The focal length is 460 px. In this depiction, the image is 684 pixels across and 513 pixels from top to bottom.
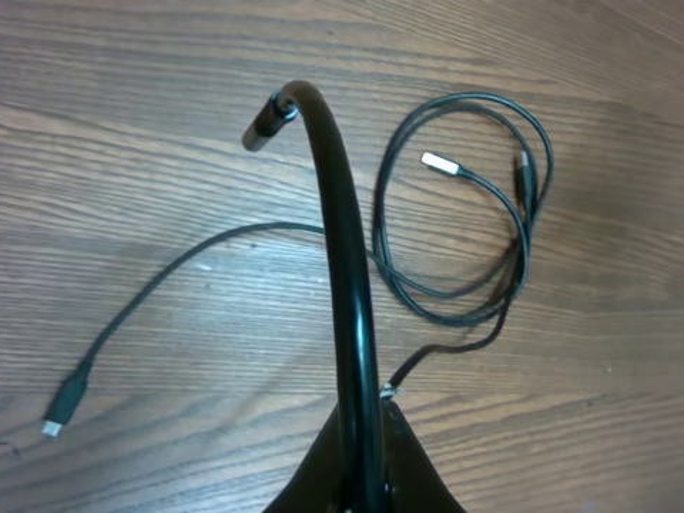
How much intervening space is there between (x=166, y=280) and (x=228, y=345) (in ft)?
0.186

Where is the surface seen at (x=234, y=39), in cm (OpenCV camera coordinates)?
(-7.3, -14.9, 32.2)

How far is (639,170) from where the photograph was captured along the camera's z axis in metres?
0.441

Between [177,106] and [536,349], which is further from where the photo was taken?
[536,349]

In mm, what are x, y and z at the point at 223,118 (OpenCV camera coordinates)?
(-79, -92, 314)

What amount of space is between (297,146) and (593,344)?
31.2cm

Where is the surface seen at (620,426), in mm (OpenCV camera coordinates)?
(257, 157, 406)

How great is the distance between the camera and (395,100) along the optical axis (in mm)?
358

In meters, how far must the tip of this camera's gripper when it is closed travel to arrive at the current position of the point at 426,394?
0.267

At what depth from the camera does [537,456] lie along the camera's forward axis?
374 millimetres

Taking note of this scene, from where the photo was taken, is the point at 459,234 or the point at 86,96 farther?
the point at 459,234

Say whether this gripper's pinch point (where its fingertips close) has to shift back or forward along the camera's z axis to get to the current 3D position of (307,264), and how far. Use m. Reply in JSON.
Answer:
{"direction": "forward", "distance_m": 0.230}

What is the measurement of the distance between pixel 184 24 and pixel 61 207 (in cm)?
14.1

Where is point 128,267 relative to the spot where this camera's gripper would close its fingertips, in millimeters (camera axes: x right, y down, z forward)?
(-134, -27, 194)

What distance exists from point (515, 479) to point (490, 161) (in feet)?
0.861

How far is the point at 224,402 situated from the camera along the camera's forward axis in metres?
0.300

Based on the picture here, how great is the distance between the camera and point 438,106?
1.216 feet

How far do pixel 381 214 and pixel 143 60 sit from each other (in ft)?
0.609

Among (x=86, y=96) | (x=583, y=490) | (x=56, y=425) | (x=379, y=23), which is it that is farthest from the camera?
(x=583, y=490)

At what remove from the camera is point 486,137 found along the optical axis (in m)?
0.384

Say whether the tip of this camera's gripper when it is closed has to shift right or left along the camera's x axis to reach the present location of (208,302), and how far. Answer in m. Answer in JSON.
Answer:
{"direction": "left", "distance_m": 0.090}

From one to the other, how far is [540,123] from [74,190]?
0.367 metres

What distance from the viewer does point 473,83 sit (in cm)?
38.4

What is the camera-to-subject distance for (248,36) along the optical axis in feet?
1.067

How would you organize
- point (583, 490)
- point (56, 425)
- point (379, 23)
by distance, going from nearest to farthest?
point (56, 425)
point (379, 23)
point (583, 490)

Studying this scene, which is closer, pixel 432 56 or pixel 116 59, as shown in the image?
pixel 116 59

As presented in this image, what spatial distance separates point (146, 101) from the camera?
30.0cm
